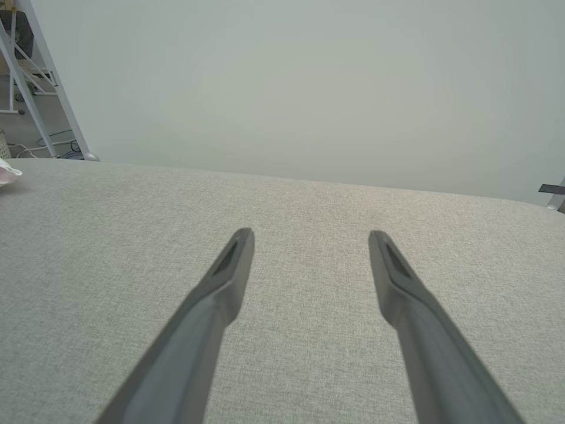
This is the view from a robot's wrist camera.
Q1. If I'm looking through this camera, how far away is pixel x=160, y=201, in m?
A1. about 0.391 m

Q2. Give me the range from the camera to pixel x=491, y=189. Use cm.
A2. about 61.7 cm

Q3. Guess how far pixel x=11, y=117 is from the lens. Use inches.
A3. about 75.0 in

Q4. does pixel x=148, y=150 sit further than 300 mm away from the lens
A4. yep

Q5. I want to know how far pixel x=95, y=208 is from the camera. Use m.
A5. about 0.377 m

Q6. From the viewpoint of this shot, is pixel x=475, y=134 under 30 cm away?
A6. nope

